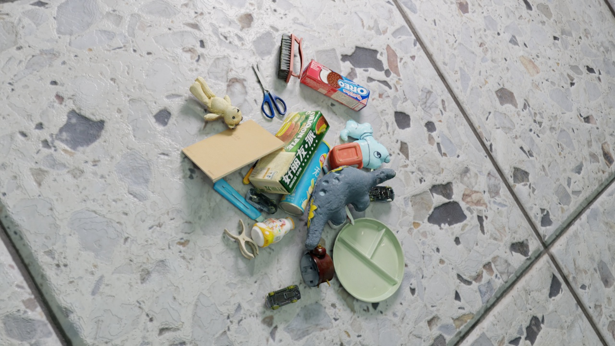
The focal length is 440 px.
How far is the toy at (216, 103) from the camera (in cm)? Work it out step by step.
Edge pixels: (189, 88), (239, 123)
True span parallel to the image plane: about 15.6 cm
Span in the image = sqrt((239 - 189)^2 + (123 - 88)^2) = 61 px
Distance from the camera = focal length * true span / span in the image = 440 * 15.6 / 61 = 112.5 cm
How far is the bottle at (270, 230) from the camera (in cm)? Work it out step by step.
Edge pixels: (251, 238), (294, 223)
True span parallel to the image plane: about 11.3 cm
Span in the image = sqrt((294 - 251)^2 + (238 - 223)^2) = 46 px
Distance from the camera = focal length * true span / span in the image = 440 * 11.3 / 46 = 108.1 cm
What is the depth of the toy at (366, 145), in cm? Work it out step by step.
Edge pixels: (347, 121), (381, 164)
True span parallel to the image plane: about 16.4 cm
Span in the image = sqrt((381 - 347)^2 + (164 - 121)^2) = 55 px
Distance from the camera = focal length * true span / span in the image = 440 * 16.4 / 55 = 131.2 cm
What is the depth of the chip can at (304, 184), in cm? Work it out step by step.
Edge pixels: (326, 142), (288, 213)
True span parallel to the image plane: about 21.5 cm
Span in the image = sqrt((326 - 288)^2 + (213 - 142)^2) = 81 px
Distance from the camera = focal length * true span / span in the image = 440 * 21.5 / 81 = 116.8 cm
